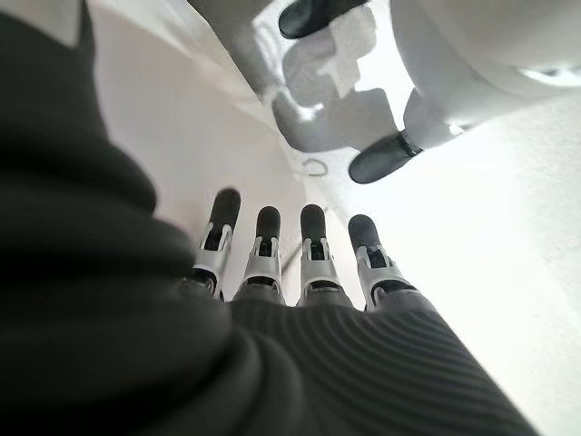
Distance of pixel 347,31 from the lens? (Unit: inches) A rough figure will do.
19 in
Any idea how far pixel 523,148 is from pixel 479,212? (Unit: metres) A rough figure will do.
0.12 m
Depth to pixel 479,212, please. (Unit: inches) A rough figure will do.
19 in
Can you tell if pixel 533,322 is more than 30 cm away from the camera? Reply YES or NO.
YES
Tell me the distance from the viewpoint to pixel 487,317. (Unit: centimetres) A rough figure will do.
50 cm
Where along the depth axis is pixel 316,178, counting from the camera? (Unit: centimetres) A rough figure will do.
55 cm
